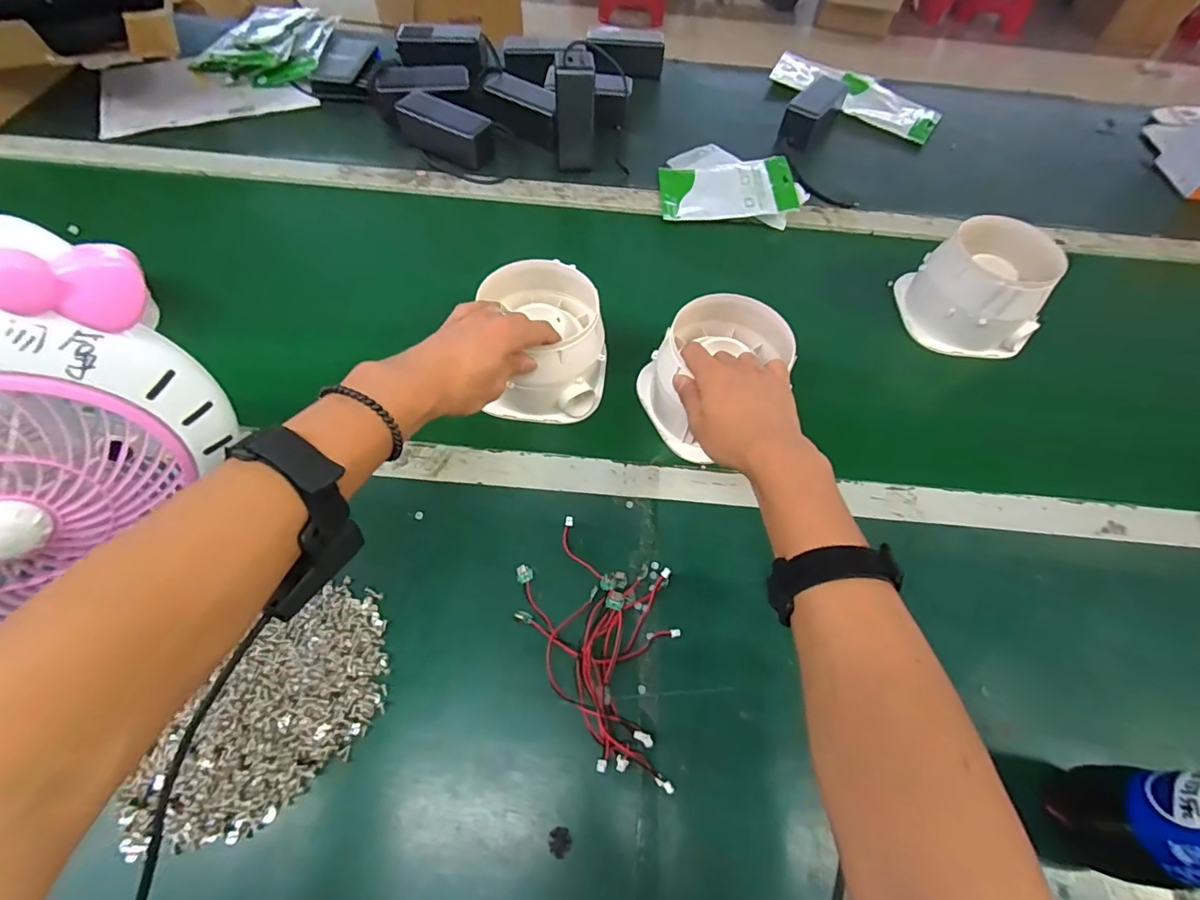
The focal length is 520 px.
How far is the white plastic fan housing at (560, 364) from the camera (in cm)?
52.0
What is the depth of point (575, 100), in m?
0.690
